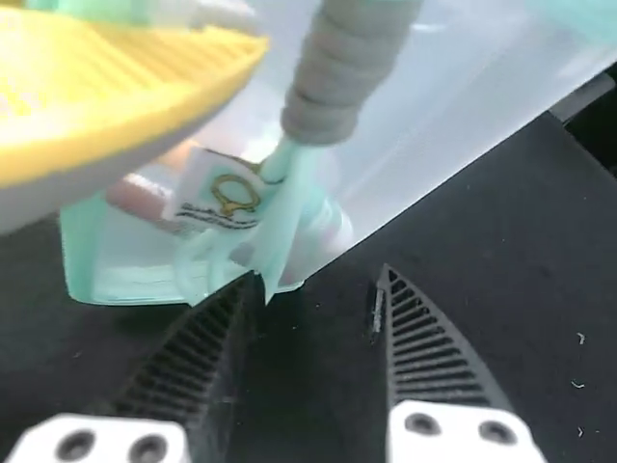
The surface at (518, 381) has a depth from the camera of 266 millimeters.
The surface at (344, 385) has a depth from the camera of 240 millimeters.
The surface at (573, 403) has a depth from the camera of 268 millimeters.
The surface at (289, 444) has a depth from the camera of 220 millimeters.
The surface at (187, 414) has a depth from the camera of 80 millimeters.
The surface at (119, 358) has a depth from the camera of 220 millimeters.
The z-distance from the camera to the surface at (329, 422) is 229 millimeters.
